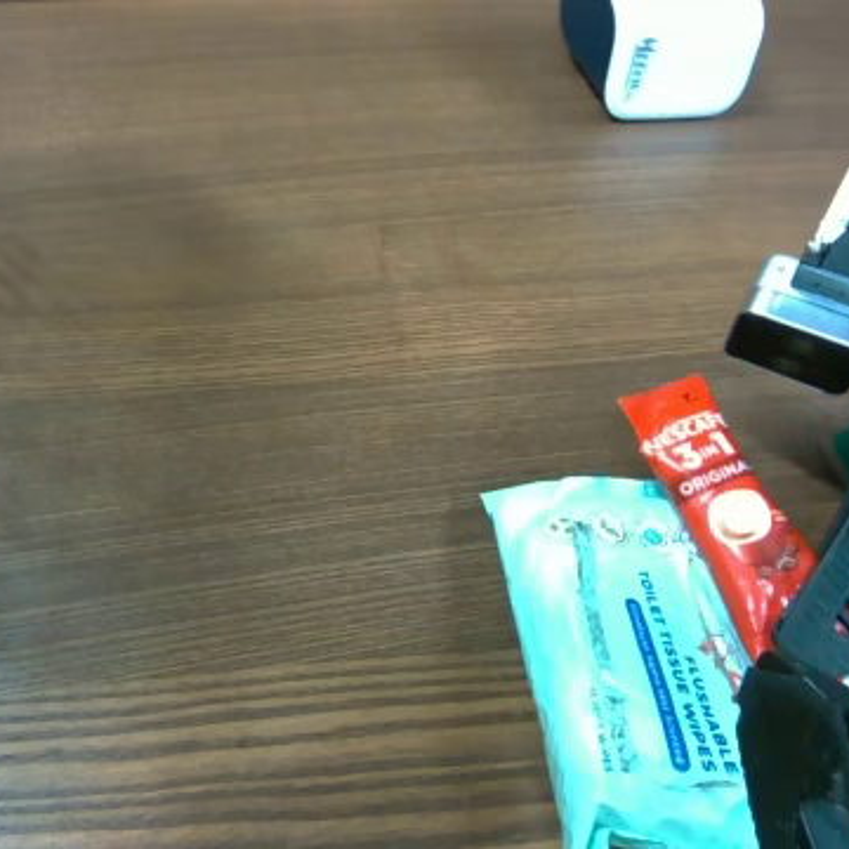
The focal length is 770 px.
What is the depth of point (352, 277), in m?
0.355
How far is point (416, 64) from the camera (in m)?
0.488
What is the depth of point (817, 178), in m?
0.420
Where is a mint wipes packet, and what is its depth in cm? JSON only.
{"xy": [633, 649], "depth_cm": 20.9}
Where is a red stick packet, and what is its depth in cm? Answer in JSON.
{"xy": [758, 553], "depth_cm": 22.3}
